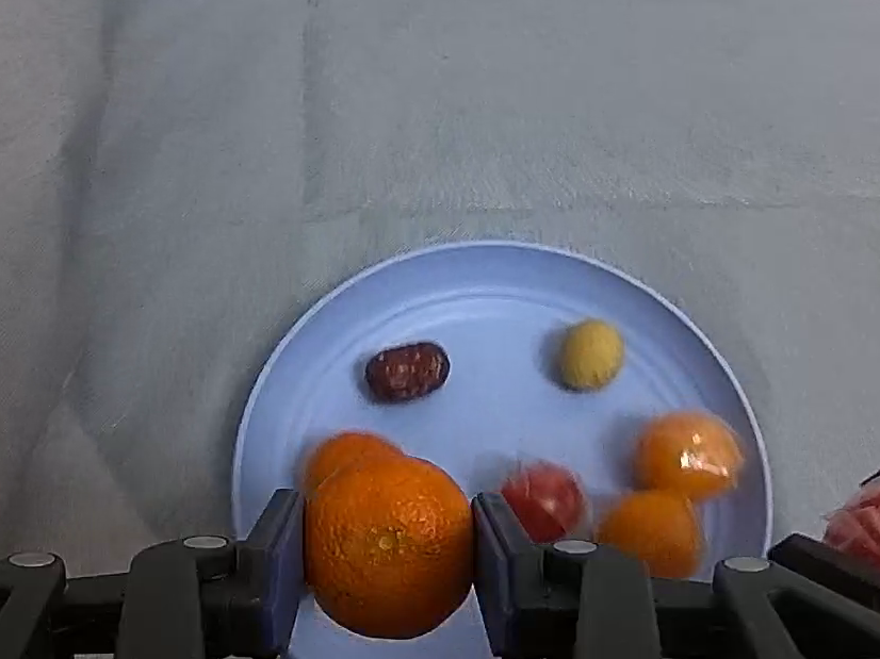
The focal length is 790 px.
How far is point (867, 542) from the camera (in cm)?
15.1
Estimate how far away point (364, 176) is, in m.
0.37
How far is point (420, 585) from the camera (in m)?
0.13
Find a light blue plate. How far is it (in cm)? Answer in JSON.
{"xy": [502, 305], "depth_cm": 32.4}
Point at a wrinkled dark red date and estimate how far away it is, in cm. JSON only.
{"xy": [407, 372], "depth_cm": 29.8}
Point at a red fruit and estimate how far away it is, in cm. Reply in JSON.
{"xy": [550, 501], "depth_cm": 26.6}
